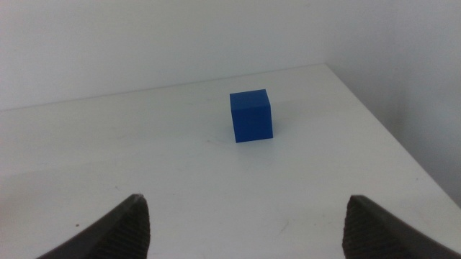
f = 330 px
<question>How should I move, left or right, to get my gripper in line with the blue cube at column 250, row 104? Reply in plain English.</question>
<answer>To grasp the blue cube at column 250, row 104, the jaws have to slide right.</answer>
<question>How far is the blue cube at column 250, row 104 in front of your fingers, counting only the gripper's forward direction? Roughly is fine. Reply in plain English.</question>
<answer>Only counting the approach direction, the blue cube at column 250, row 104 is forward of the fingertip plane by 0.30 metres.</answer>
